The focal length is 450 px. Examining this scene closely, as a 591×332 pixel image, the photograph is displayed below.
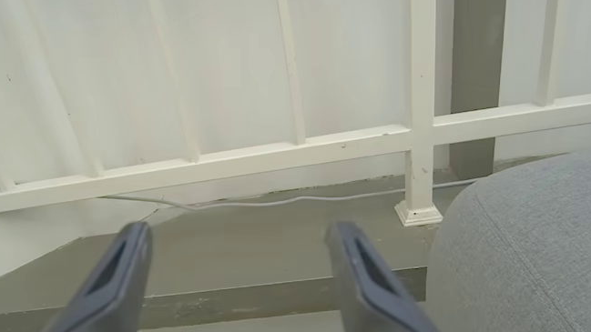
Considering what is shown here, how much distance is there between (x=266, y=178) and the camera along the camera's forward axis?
3.396 ft

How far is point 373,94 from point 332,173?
0.633 feet

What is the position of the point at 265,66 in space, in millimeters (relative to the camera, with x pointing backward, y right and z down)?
(-986, -66, -214)

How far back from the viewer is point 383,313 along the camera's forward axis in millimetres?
83

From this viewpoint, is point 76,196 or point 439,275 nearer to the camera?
point 439,275

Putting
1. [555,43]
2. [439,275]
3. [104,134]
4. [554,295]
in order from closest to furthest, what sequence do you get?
[554,295] → [439,275] → [555,43] → [104,134]

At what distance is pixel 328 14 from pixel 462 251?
2.140ft

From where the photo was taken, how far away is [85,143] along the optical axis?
76.9 centimetres

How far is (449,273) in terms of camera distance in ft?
1.49

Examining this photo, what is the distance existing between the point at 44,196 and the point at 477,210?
29.22 inches

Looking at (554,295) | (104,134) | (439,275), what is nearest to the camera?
(554,295)

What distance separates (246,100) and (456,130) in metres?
0.44

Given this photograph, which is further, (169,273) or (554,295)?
(169,273)

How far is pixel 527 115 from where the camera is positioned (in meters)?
0.78

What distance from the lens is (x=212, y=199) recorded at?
41.09 inches

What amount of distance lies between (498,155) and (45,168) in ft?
3.16

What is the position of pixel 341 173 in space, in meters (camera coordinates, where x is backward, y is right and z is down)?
(-1.036, 0.101, 0.019)

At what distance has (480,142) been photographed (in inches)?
38.42

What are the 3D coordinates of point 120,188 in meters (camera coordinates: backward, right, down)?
(-0.795, -0.325, 0.042)

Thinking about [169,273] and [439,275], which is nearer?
[439,275]

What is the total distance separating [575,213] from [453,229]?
0.11 m

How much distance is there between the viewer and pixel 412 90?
0.76 metres

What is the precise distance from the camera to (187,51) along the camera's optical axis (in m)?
0.95
